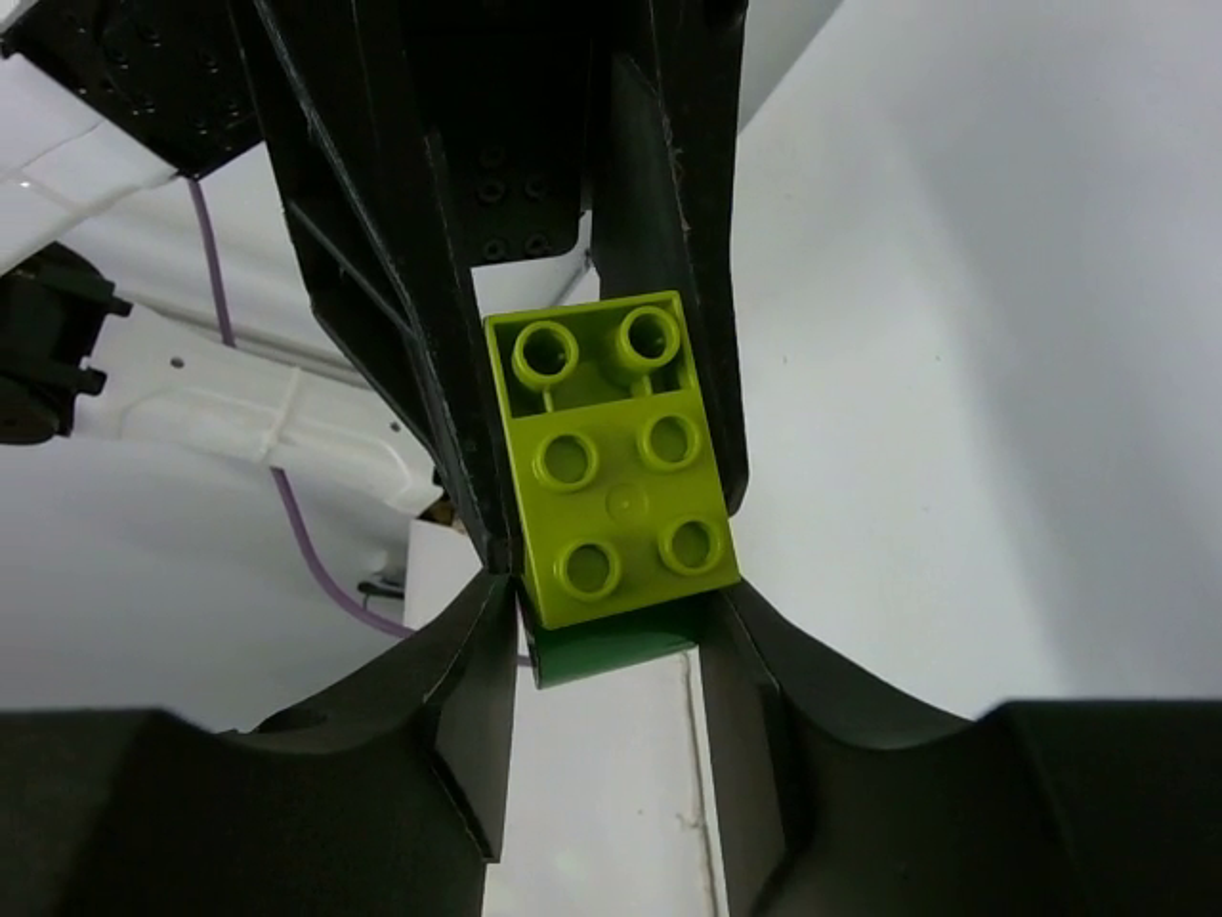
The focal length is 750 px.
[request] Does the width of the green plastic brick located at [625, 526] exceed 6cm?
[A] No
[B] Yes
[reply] A
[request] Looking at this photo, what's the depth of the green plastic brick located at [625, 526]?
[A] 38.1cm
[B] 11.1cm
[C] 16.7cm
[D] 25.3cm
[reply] B
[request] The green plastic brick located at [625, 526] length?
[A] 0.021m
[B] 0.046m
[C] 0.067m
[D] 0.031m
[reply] B
